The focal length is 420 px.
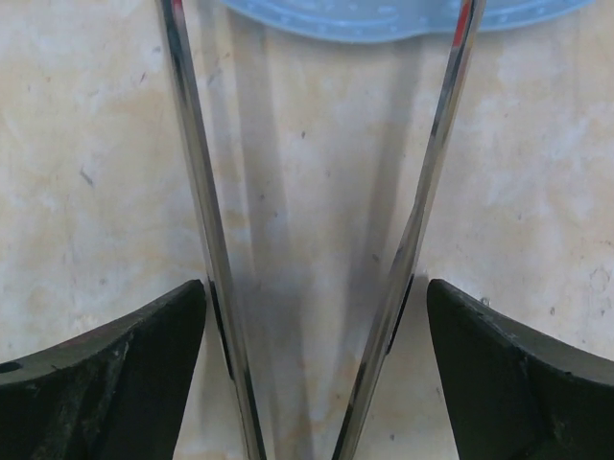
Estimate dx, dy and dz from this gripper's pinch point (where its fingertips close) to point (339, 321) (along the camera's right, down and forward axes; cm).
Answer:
(0.8, 1.2, 0.3)

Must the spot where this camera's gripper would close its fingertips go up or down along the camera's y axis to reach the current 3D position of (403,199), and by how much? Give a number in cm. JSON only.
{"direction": "up", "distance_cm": 3.3}

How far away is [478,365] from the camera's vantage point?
0.10m

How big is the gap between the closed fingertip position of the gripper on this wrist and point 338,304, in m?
0.01

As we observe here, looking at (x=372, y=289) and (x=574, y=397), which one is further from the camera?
(x=372, y=289)

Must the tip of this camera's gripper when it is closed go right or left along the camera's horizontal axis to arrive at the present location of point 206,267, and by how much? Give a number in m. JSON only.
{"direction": "left", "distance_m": 0.040}

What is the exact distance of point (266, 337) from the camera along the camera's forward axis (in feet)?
0.50

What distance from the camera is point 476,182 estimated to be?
0.15 m

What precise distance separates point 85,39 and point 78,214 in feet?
0.23

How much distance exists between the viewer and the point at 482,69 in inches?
6.26

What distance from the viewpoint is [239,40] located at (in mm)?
163

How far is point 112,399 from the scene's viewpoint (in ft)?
0.28

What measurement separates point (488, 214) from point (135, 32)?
0.504 feet

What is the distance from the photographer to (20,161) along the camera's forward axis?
161mm

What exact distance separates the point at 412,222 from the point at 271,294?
0.06 metres

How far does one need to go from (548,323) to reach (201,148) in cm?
14.6

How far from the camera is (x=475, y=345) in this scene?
0.337 ft

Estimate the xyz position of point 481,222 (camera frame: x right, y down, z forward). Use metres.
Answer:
(0.066, -0.003, 0.154)

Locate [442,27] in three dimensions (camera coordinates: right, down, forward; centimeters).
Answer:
(4.9, -7.3, 14.7)

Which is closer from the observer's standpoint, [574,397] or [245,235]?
[574,397]

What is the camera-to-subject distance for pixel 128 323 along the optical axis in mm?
103

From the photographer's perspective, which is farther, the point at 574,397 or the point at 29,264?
the point at 29,264

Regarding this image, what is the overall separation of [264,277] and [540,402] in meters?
0.10

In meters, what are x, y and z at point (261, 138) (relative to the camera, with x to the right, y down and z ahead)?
(-0.017, -0.035, 0.159)

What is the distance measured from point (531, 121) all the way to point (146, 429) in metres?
0.17
